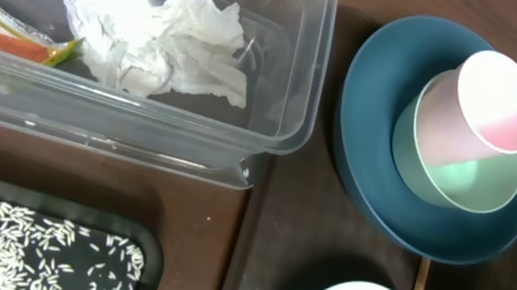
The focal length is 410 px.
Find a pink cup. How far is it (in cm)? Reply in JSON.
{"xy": [479, 107], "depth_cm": 30.5}
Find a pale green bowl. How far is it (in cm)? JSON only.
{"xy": [474, 185], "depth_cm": 34.2}
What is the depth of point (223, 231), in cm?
29.8
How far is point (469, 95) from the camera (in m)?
0.293
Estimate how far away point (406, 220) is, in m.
0.341
